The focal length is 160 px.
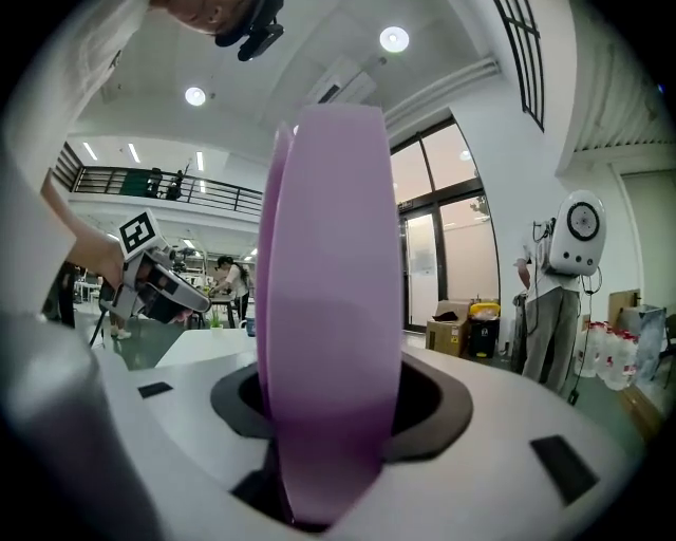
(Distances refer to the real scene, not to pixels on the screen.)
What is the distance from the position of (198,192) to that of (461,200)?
6.051 meters

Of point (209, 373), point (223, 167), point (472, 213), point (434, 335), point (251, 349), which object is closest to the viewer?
point (209, 373)

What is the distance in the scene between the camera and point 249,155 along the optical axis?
4.050 metres

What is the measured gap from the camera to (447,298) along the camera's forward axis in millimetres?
2482

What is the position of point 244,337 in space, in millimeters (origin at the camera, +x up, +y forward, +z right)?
(-334, 617, -422)

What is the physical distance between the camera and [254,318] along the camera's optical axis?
65.7 centimetres

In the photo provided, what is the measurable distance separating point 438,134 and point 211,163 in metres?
6.927

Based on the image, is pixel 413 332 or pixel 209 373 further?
pixel 413 332

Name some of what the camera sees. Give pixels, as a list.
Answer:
- folder [327, 264]

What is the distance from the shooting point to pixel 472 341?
160.5cm

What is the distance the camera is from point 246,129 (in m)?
3.733

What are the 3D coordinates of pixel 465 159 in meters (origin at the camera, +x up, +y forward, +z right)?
(1.977, 2.211, 2.400)

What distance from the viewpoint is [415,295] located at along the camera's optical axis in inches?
116.63

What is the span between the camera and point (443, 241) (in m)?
2.598

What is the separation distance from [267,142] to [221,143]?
1491 millimetres

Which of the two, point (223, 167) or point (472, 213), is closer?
point (472, 213)

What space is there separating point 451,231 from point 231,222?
4.935 m

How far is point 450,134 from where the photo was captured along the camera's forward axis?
2.386 metres
